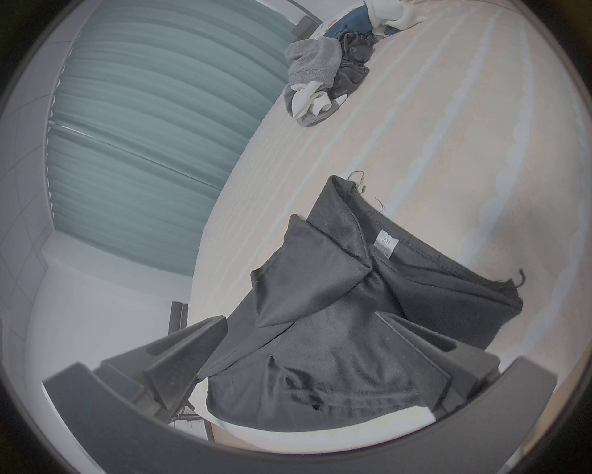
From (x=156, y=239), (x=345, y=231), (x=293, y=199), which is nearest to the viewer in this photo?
(x=345, y=231)

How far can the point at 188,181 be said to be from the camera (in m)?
1.376

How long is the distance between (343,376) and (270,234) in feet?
0.790

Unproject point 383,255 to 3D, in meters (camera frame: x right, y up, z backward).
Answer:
(0.069, -0.015, -0.116)

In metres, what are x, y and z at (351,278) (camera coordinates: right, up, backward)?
(0.044, -0.033, -0.122)

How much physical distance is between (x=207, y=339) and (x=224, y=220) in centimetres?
68.2

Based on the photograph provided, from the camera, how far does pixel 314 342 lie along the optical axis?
0.138 m

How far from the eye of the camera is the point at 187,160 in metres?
1.245

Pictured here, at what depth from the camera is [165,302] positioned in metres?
1.787

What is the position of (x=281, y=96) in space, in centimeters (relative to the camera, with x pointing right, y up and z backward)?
(-8.8, 90.0, -82.0)

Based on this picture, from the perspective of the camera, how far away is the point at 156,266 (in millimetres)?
1883

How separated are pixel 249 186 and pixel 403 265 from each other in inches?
20.59

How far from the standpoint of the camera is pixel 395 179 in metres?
0.136

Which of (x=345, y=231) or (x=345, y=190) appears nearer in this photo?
(x=345, y=231)

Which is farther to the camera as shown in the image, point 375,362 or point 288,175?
point 288,175

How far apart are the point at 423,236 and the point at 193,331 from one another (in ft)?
0.531

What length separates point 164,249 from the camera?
1.764m

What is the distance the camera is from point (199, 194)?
4.921 ft

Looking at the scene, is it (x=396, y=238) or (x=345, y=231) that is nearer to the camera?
(x=396, y=238)

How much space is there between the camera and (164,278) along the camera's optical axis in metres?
1.944

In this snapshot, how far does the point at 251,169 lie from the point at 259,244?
41.4 centimetres

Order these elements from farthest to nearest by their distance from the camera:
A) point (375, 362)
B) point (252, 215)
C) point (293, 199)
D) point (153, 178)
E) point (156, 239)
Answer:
point (156, 239), point (153, 178), point (252, 215), point (293, 199), point (375, 362)

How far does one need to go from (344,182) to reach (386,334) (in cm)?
15.2
